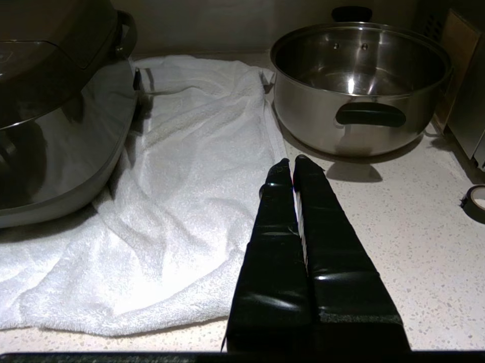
* **the steel pan width:** 21.6 cm
* **straight-line distance the steel pan to the cooker:** 47.4 cm
* **sensor-to-steel pan distance:** 56.0 cm
* **the cooker distance from viewpoint:** 27.7 cm
